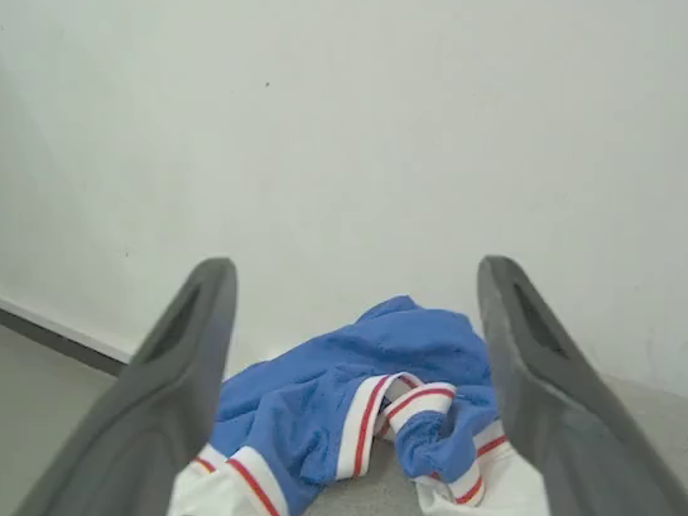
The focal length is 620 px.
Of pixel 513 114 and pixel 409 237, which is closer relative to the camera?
pixel 513 114

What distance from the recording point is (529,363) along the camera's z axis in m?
0.079

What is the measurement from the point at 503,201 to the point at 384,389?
1.128 ft

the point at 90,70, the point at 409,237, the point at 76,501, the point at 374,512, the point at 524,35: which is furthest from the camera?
the point at 90,70

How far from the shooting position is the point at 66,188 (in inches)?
44.41

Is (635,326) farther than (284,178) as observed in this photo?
No

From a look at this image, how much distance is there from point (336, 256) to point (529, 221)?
0.901 feet

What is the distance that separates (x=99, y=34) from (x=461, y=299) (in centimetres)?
68.1

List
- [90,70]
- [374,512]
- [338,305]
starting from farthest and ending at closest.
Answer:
[90,70] > [338,305] > [374,512]

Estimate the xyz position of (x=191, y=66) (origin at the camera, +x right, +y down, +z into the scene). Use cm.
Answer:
(-21.6, -27.0, 87.4)

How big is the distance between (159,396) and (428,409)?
0.326m

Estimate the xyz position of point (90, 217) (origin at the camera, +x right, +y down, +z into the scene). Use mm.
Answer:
(-442, -71, 1118)

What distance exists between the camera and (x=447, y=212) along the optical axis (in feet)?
2.420

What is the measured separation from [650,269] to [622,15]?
257mm

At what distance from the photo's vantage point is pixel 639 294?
0.645 meters

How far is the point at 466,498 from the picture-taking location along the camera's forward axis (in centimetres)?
36.2

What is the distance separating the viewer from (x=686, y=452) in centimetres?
42.6

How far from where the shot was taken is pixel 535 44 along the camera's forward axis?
0.615 m

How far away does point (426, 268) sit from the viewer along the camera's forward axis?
781 mm

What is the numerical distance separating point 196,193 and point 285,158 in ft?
0.615

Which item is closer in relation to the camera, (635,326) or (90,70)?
(635,326)

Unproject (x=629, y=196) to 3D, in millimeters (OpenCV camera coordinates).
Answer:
(289, -61, 617)

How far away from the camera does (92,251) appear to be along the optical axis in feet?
3.766
